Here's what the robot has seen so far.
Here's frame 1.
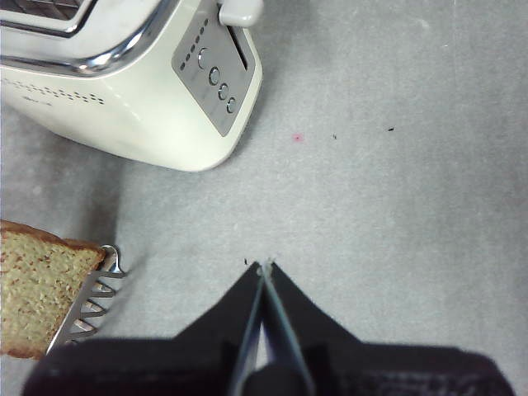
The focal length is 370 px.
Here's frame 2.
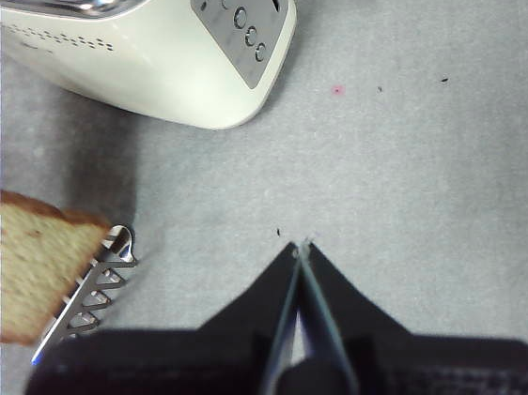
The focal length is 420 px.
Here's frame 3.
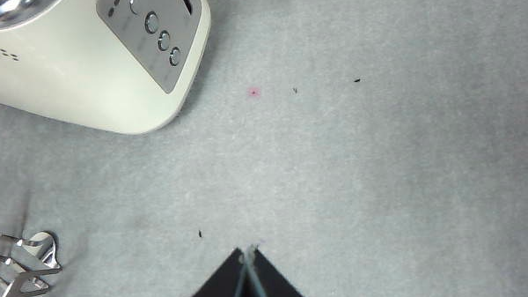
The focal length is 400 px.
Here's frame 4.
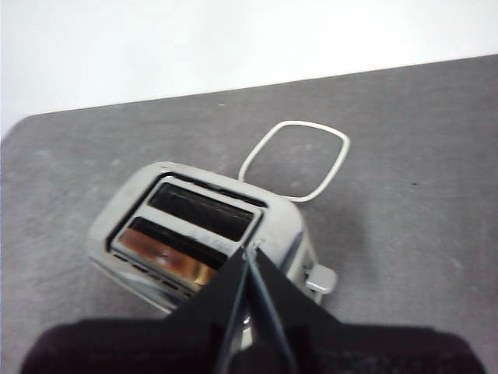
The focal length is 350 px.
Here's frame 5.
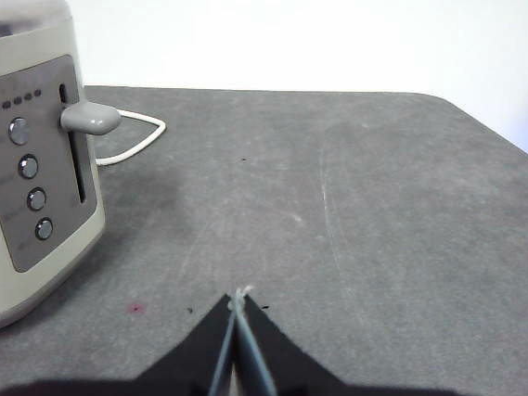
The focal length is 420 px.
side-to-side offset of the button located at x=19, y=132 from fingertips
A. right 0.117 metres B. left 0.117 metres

B

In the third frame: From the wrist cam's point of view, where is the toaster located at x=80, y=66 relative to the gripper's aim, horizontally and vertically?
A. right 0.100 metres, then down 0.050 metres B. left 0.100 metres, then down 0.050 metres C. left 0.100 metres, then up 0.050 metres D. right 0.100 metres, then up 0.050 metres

C

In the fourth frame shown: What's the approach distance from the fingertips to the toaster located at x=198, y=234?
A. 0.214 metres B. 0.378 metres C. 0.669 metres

A

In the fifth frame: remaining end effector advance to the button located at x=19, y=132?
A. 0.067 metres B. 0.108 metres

B

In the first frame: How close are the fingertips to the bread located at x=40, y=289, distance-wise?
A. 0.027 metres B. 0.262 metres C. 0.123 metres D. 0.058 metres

B

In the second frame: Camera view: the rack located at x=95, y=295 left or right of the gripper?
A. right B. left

B

